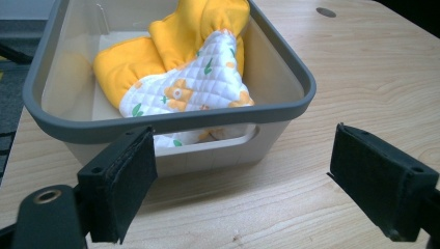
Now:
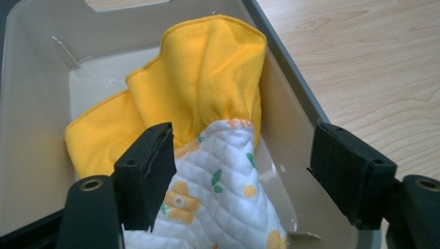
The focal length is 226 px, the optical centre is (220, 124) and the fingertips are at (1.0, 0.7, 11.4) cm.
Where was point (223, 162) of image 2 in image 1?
[214, 53]
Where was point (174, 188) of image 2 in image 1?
[175, 84]
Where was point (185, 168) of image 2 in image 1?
[185, 72]
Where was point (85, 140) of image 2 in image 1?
[110, 61]
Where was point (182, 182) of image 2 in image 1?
[182, 79]
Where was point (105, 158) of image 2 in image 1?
[125, 69]
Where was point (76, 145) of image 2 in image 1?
[103, 64]
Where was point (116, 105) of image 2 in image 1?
[138, 44]
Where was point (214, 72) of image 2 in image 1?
[213, 7]
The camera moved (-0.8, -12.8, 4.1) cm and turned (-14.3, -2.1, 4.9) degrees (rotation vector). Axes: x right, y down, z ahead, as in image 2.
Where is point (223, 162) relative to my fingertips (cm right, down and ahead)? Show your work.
Match in image 1: (214, 53)
Lens distortion: small
Corrected for the turn = (214, 53) rotated by (14.3, 2.1, -4.9) degrees = (213, -15)
Shift in y = -15 - 162 = -177 px
Pixels from centre = -15 - 124 = -139 px
Depth = (focal length · move down - pixels from centre · move ahead) / shift = (226 · (-12.8) - (-139) · 4.1) / (-177) = (-2892.8 - (-569.9)) / (-177) = -2322.9 / (-177) = 13.1 cm
Right of the camera = (x - centre x) · depth / focal length = (223 - 220) · 13.1 / 226 = 0.2 cm
Down from the camera = (y - centre y) · depth / focal length = (162 - 124) · 13.1 / 226 = 2.2 cm
Offset = (right, down, depth) - fingertips = (0.2, 2.2, 13.1) - (1.0, 0.7, 11.4) = (-0.8, 1.5, 1.7) cm
Between the fingers? no
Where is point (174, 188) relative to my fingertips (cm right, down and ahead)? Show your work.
Match in image 1: (175, 84)
Lens distortion: small
Corrected for the turn = (175, 84) rotated by (14.3, 2.1, -4.9) degrees = (174, 26)
Shift in y = 26 - 188 = -162 px
Pixels from centre = 26 - 124 = -98 px
Depth = (focal length · move down - pixels from centre · move ahead) / shift = (226 · (-12.8) - (-98) · 4.1) / (-162) = (-2892.8 - (-401.8)) / (-162) = -2491 / (-162) = 15.4 cm
Right of the camera = (x - centre x) · depth / focal length = (174 - 220) · 15.4 / 226 = -3.1 cm
Down from the camera = (y - centre y) · depth / focal length = (188 - 124) · 15.4 / 226 = 4.4 cm
Offset = (right, down, depth) - fingertips = (-3.1, 4.4, 15.4) - (1.0, 0.7, 11.4) = (-4.1, 3.7, 4.0) cm
Between the fingers? no
